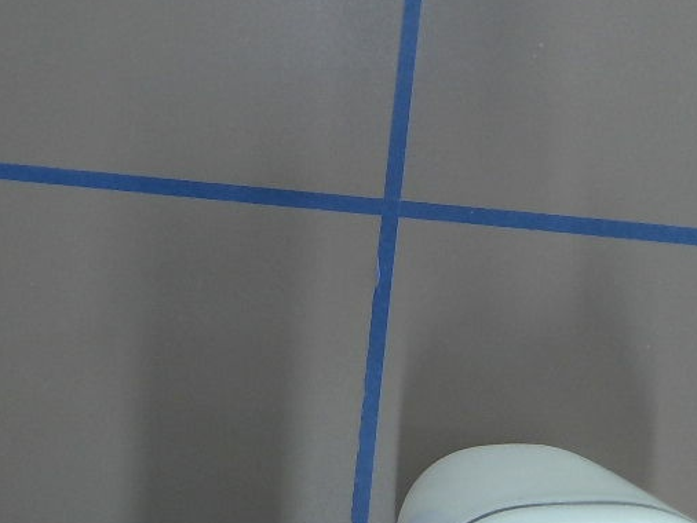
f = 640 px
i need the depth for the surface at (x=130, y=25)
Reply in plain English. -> From where the picture was taken, the surface at (x=130, y=25) is about 38.5 centimeters away.
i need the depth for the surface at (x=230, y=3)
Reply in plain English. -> From where the picture was taken, the surface at (x=230, y=3) is about 38.5 centimeters away.
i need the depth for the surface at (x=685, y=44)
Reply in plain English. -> From where the picture was taken, the surface at (x=685, y=44) is about 37.9 centimeters away.
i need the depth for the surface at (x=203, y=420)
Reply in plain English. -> From where the picture was taken, the surface at (x=203, y=420) is about 37.3 centimeters away.
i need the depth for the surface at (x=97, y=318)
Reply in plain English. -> From where the picture was taken, the surface at (x=97, y=318) is about 37.7 centimeters away.
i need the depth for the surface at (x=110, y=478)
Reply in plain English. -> From where the picture was taken, the surface at (x=110, y=478) is about 37.2 centimeters away.
